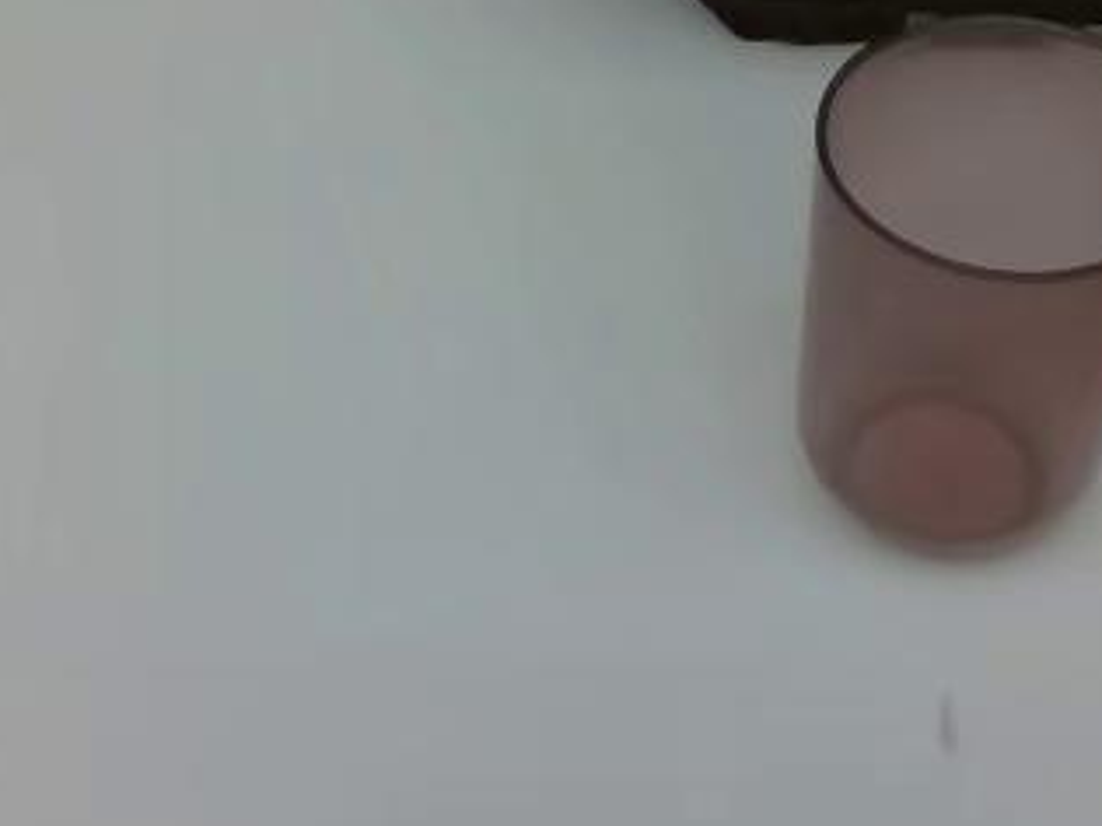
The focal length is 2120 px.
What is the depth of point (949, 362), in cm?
38.4
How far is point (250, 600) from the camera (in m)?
0.432
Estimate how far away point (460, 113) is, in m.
0.522
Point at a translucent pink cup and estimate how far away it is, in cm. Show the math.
Location: (1009, 166)
Edges: (982, 543), (1019, 23)
Apparent span = √((1019 - 982)² + (543 - 23)²) = 521 px
Actual span ≈ 10.3 cm
Depth = focal length · actual span / apparent span = 2120 · 10.3 / 521 = 41.9 cm
